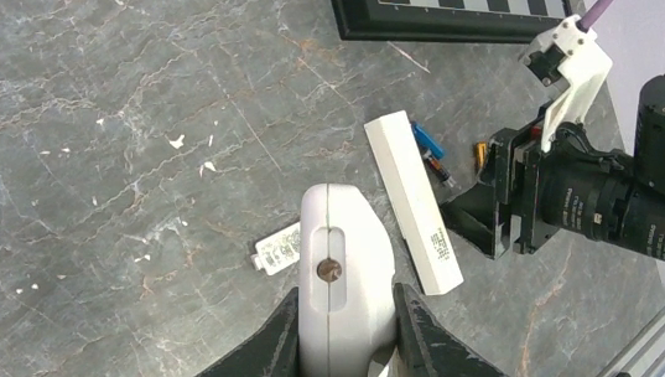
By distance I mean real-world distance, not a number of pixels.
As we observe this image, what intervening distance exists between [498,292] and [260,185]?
26.5 cm

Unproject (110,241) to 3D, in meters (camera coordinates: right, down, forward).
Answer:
(-0.128, 0.031, 0.315)

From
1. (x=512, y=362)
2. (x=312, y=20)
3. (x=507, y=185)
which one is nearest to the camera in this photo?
(x=507, y=185)

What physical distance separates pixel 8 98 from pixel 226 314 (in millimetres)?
173

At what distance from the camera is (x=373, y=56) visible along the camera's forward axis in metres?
0.465

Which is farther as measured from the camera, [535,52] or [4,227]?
[535,52]

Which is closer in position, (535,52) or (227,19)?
(535,52)

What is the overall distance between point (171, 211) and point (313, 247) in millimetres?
244

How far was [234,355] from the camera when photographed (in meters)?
0.095

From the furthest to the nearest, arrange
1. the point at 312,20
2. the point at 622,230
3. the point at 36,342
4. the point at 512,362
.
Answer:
the point at 512,362 → the point at 312,20 → the point at 622,230 → the point at 36,342

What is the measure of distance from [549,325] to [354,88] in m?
0.322

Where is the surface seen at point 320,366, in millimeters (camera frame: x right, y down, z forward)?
(-3, 36, 107)

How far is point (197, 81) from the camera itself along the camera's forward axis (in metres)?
0.366

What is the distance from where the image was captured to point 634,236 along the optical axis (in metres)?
0.333

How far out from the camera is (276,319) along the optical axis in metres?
0.114

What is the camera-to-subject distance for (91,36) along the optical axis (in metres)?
0.332

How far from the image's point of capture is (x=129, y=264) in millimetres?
318

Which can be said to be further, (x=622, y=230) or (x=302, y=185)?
(x=302, y=185)

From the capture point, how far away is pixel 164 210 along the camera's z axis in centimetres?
33.6

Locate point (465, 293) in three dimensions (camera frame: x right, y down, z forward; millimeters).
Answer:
(121, 96, 477)

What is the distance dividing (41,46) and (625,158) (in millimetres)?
366

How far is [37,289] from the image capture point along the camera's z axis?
0.288 metres

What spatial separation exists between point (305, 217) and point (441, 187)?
0.378 meters
